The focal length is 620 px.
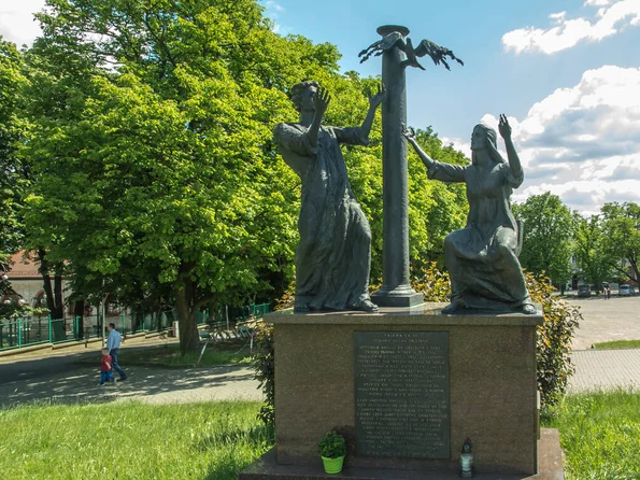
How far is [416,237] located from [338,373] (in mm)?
16142

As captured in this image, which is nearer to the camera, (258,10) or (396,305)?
(396,305)

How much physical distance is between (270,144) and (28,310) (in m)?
13.1

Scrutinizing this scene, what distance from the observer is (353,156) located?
19280mm

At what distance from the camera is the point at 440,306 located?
6.52 m

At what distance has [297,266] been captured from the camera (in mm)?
6196

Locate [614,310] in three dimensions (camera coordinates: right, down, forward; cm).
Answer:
(1810, 433, 3808)

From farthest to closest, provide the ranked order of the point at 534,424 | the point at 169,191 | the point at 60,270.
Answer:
1. the point at 60,270
2. the point at 169,191
3. the point at 534,424

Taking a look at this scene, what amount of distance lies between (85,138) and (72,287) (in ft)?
21.2

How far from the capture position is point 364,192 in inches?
736

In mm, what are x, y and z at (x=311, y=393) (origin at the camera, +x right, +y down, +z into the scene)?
(-79, 1414, 5723)

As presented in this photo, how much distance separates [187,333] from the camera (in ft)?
65.7

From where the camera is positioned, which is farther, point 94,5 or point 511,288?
point 94,5

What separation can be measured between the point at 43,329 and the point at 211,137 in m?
14.5

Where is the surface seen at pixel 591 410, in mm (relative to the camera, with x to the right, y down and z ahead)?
(3844, 2418, 8794)

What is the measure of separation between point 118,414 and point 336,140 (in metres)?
6.41

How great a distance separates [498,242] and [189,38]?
15.2 meters

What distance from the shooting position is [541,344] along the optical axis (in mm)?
8622

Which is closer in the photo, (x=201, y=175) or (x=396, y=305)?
(x=396, y=305)

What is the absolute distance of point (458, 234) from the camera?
19.3 ft

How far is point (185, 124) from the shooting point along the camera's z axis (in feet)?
55.5

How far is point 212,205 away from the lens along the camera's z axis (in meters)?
15.8

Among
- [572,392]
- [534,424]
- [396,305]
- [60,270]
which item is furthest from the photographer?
[60,270]
